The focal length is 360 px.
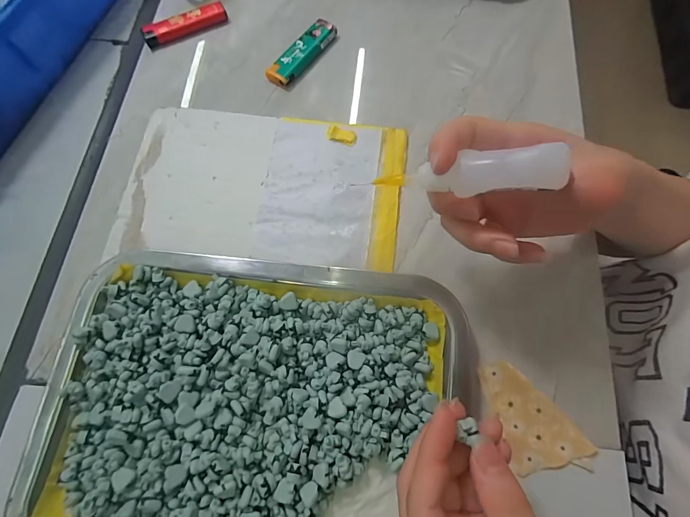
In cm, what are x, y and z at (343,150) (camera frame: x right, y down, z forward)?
(-0.1, -8.9, 29.6)

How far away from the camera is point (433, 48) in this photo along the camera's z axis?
0.342 m

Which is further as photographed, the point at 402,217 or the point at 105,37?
the point at 105,37

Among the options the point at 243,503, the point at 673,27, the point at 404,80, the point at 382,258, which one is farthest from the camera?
the point at 673,27

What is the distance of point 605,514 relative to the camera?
35.6 cm

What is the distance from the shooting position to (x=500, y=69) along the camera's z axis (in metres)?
0.334

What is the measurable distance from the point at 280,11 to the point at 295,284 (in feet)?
0.927

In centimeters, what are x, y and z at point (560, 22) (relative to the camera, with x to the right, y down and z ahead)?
(21.0, -23.0, 35.0)

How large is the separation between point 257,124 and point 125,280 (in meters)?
0.162

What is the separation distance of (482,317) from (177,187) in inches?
10.02

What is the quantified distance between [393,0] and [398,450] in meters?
0.402

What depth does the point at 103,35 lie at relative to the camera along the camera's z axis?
0.342 meters

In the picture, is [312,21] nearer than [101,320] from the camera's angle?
No

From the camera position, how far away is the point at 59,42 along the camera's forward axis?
0.315 meters

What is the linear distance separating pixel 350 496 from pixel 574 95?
0.360 m

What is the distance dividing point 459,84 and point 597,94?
2.160 metres

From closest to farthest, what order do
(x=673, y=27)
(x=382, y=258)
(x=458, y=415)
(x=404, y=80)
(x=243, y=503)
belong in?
(x=458, y=415) → (x=243, y=503) → (x=382, y=258) → (x=404, y=80) → (x=673, y=27)

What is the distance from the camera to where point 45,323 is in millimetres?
259

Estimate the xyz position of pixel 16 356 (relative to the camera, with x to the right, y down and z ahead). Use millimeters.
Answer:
(-230, 69, 252)

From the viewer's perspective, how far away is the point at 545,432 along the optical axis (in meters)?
0.234

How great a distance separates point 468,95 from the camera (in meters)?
0.322

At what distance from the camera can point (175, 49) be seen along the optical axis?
33.7cm

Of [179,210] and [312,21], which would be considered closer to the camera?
[179,210]
